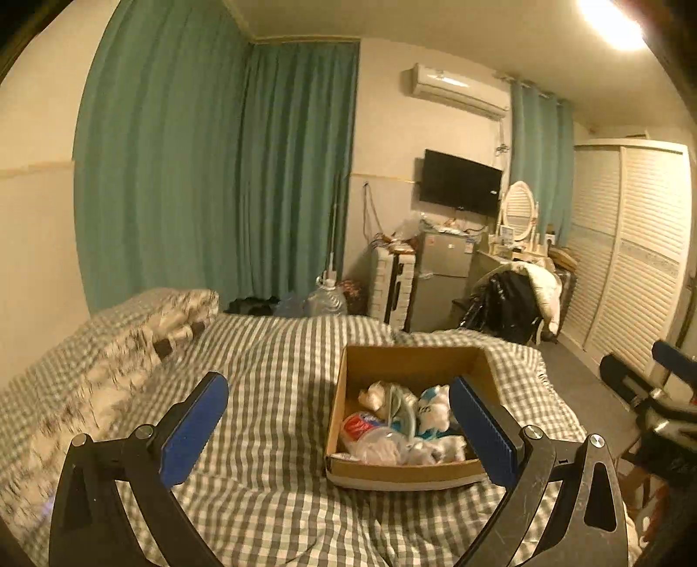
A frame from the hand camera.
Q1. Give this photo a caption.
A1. A robot gripper faces a bedroom with a box of assorted items on a checkered bed.

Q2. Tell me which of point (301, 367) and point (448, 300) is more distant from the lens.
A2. Point (448, 300) is more distant.

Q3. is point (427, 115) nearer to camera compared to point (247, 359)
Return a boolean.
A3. False

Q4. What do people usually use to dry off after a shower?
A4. A towel.

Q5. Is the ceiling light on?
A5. Yes, it's on.

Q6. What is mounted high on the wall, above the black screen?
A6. It is a white air conditioner.

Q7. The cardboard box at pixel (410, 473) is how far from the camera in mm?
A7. 233 millimeters from the camera.

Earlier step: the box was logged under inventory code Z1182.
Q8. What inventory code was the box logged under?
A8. The box was logged under inventory code Z1182.

